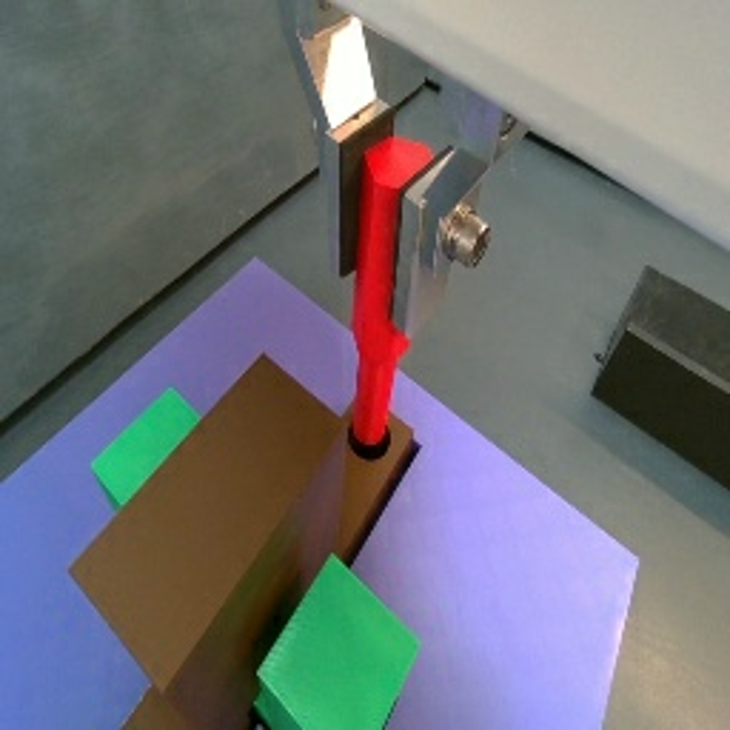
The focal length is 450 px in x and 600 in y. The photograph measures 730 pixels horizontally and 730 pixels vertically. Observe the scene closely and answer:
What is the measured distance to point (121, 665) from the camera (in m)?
0.155

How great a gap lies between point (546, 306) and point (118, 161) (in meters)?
0.322

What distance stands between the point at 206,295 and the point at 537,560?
25.5 cm

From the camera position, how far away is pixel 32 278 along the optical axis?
0.267 meters

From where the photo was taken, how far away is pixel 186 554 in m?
0.097

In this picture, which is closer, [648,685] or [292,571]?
[292,571]

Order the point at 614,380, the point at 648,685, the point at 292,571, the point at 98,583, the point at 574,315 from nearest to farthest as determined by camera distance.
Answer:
1. the point at 98,583
2. the point at 292,571
3. the point at 648,685
4. the point at 614,380
5. the point at 574,315

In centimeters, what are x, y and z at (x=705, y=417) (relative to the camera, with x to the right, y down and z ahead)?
(21.0, 2.2, 26.5)

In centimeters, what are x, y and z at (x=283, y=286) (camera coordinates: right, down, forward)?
(-4.2, -3.5, 25.8)

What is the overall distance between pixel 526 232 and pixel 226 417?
35.4 cm

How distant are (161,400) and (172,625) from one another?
7.0 cm

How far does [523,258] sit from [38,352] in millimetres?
358

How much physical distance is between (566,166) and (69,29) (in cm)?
44.2

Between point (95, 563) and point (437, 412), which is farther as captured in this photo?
point (437, 412)

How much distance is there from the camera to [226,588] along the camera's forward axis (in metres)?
0.094

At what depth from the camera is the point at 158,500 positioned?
0.102 meters

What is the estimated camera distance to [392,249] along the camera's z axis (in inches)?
5.18

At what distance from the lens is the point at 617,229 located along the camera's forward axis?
41.3cm

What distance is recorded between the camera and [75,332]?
0.280 meters

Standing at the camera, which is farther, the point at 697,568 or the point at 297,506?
the point at 697,568

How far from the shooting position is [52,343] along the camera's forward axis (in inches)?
10.72

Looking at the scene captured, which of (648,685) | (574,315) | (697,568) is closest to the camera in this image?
(648,685)

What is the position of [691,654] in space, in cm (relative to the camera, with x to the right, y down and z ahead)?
(16.9, 10.9, 22.4)
